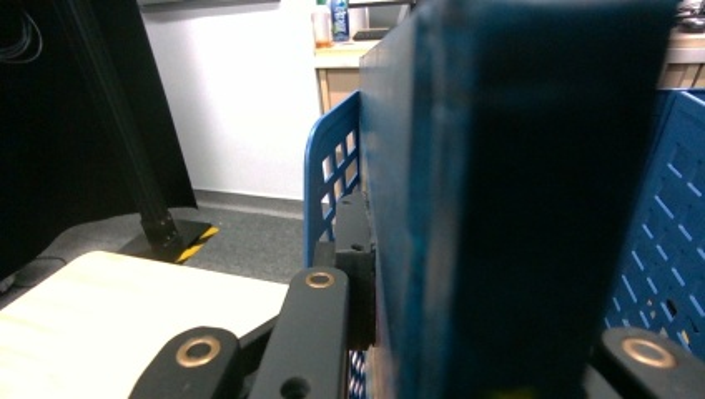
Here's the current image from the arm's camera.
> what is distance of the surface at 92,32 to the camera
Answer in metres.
Estimated at 1.184 m.
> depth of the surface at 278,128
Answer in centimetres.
That's 153.8 cm.
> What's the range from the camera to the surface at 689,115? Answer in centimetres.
Approximately 16.5 cm.
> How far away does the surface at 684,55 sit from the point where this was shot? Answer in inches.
Around 40.3 in.
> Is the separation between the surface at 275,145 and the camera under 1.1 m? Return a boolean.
false
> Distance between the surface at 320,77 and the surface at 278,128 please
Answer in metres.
About 0.302 m.
